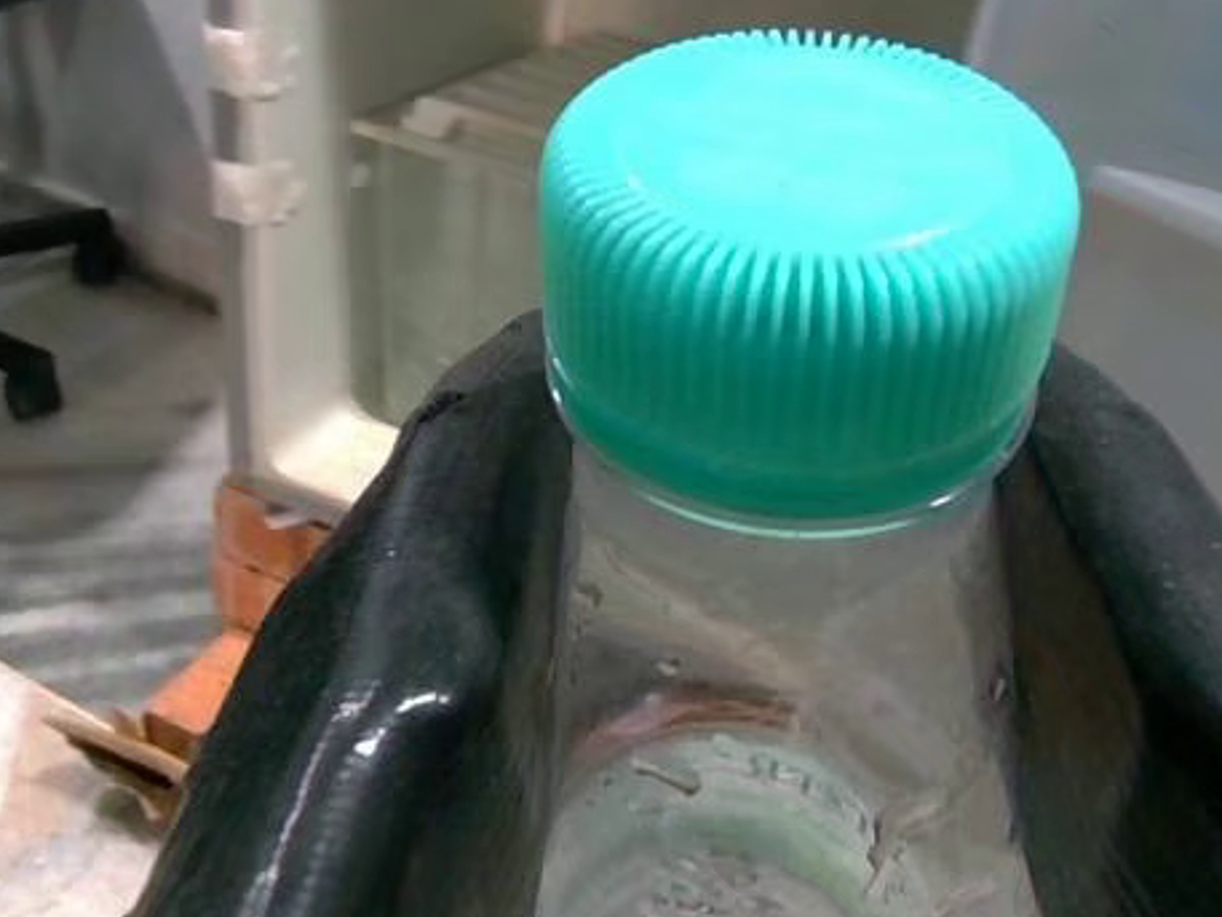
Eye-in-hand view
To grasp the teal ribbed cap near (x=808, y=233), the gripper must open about 3.2 cm.
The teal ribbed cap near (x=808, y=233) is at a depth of 6.1 cm.
